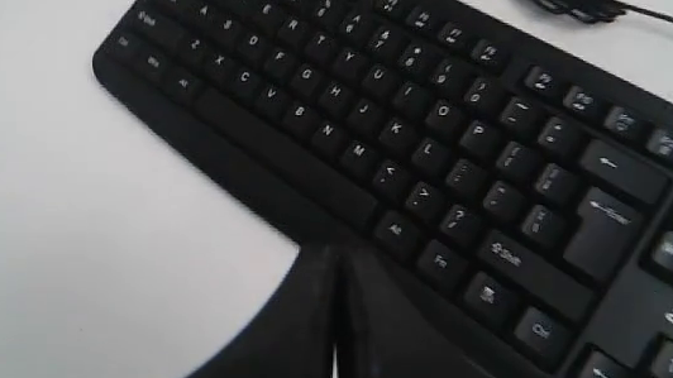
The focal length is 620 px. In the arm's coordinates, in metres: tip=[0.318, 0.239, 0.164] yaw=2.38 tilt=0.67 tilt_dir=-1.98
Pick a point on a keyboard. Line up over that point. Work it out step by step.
Keyboard: pixel (548, 204)
Where the gripper would land: (421, 318)
Gap right in the image ≈ 0.056 m
Gap up in the image ≈ 0.049 m
Image right, in the arm's axes = (cos(yaw), sin(yaw)) = (cos(2.38), sin(2.38)) = (-0.724, 0.690)
Image up, in the arm's axes = (-sin(yaw), cos(yaw)) = (-0.690, -0.724)
Move = gap right * image right + gap up * image up = 0.056 * (-0.724, 0.690) + 0.049 * (-0.690, -0.724) = (-0.074, 0.003) m
Target = tip + move = (0.318, 0.239) + (-0.074, 0.003) = (0.244, 0.242) m
Length of the move = sqrt((-0.074)^2 + 0.003^2) = 0.074 m
Lined up to begin with (within 0.02 m)? 0.074 >= 0.02, so no
